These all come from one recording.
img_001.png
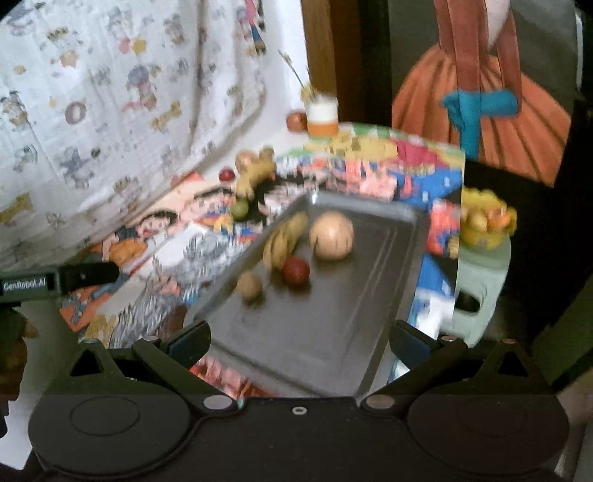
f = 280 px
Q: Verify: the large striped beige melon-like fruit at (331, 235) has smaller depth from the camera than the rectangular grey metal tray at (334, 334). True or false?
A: False
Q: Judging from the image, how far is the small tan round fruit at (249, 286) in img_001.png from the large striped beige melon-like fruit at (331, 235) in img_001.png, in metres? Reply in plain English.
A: The small tan round fruit at (249, 286) in img_001.png and the large striped beige melon-like fruit at (331, 235) in img_001.png are 0.105 metres apart.
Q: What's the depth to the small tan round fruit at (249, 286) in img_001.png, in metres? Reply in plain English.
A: The camera is separated from the small tan round fruit at (249, 286) in img_001.png by 0.288 metres.
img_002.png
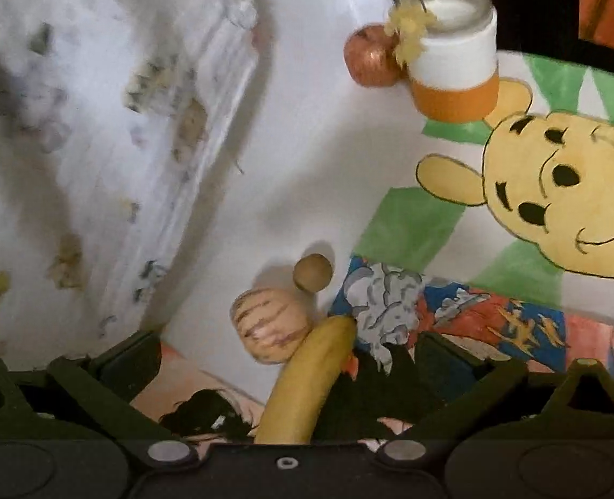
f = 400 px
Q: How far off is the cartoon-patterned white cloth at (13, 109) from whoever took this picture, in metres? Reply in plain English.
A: The camera depth at the cartoon-patterned white cloth at (13, 109) is 0.165 metres.
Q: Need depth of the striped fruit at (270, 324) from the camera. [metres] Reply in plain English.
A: The range from the camera to the striped fruit at (270, 324) is 0.246 metres.
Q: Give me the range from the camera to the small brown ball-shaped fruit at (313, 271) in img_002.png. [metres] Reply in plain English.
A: From the look of it, the small brown ball-shaped fruit at (313, 271) in img_002.png is 0.283 metres from the camera.
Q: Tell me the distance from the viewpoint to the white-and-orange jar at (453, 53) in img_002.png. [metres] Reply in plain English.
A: The camera depth at the white-and-orange jar at (453, 53) in img_002.png is 0.256 metres.
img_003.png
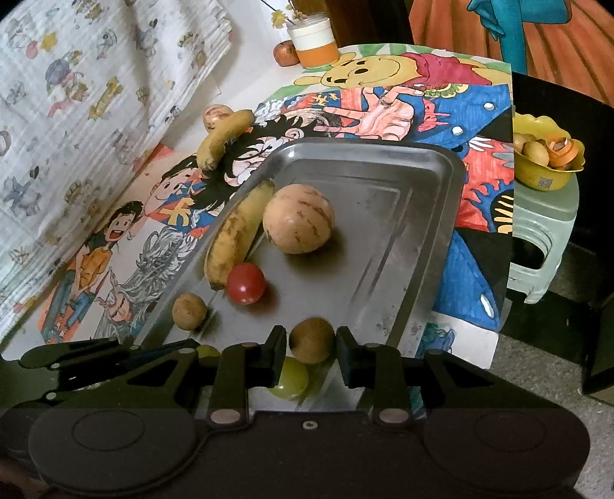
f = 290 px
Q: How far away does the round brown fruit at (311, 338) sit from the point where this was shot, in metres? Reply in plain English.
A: Relative to the camera, the round brown fruit at (311, 338) sits at a depth of 0.137 metres.
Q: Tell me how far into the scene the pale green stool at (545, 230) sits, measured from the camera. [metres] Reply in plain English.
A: The distance from the camera to the pale green stool at (545, 230) is 0.482 metres.
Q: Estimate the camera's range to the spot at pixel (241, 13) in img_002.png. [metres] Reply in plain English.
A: Seen from the camera, the spot at pixel (241, 13) in img_002.png lies at a depth of 0.253 metres.
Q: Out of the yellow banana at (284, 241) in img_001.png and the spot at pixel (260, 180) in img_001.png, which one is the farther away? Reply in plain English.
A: Between the yellow banana at (284, 241) in img_001.png and the spot at pixel (260, 180) in img_001.png, the greater distance from the camera belongs to the spot at pixel (260, 180) in img_001.png.
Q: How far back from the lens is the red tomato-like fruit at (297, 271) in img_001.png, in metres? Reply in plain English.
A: The z-distance from the camera to the red tomato-like fruit at (297, 271) in img_001.png is 0.296 metres.
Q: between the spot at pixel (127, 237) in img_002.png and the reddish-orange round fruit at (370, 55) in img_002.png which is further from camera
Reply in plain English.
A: For the spot at pixel (127, 237) in img_002.png versus the reddish-orange round fruit at (370, 55) in img_002.png, the deeper object is the reddish-orange round fruit at (370, 55) in img_002.png.
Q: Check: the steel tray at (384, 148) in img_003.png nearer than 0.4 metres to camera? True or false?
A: True
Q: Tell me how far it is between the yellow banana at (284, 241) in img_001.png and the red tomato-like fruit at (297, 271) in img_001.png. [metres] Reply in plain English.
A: In the real scene, the yellow banana at (284, 241) in img_001.png and the red tomato-like fruit at (297, 271) in img_001.png are separated by 0.049 metres, point to point.
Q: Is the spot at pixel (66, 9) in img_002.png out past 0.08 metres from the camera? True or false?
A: True
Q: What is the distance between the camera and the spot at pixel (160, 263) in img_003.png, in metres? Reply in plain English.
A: Relative to the camera, the spot at pixel (160, 263) in img_003.png sits at a depth of 0.274 metres.
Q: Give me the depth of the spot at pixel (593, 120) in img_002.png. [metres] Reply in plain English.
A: The spot at pixel (593, 120) in img_002.png has a depth from the camera of 0.266 metres.
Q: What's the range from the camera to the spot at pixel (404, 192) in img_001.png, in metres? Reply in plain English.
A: The distance between the lens and the spot at pixel (404, 192) in img_001.png is 0.419 metres.
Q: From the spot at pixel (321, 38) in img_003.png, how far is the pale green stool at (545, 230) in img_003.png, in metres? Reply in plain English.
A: The real-world distance between the spot at pixel (321, 38) in img_003.png and the pale green stool at (545, 230) in img_003.png is approximately 0.617 metres.
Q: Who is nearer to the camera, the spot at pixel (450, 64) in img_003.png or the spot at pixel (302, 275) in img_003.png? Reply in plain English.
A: From the camera's viewpoint, the closer of the spot at pixel (450, 64) in img_003.png and the spot at pixel (302, 275) in img_003.png is the spot at pixel (302, 275) in img_003.png.
